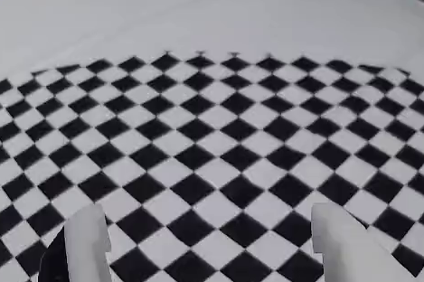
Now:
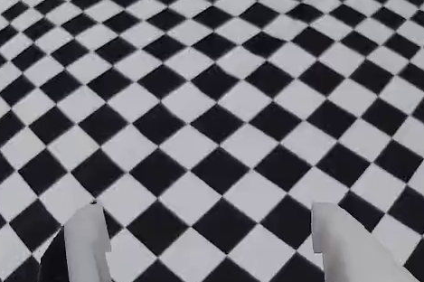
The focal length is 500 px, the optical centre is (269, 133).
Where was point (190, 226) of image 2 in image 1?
out of view
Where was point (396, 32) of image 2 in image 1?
[407, 143]
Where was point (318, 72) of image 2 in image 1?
[334, 183]
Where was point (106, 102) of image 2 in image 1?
[140, 203]
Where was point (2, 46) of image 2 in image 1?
[38, 139]
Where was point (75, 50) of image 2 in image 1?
[109, 151]
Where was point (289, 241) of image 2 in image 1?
out of view
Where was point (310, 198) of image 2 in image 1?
out of view
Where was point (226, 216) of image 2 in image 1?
out of view
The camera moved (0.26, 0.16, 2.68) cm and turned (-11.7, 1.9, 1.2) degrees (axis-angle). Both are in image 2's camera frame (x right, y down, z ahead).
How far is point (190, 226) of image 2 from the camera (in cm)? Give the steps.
In image 1: out of view, so can't triangulate
Estimated depth ≈ 20.4 cm
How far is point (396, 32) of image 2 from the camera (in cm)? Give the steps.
In image 1: (407, 143)
Lens distortion: too large to triangulate
Estimated depth ≈ 30.1 cm
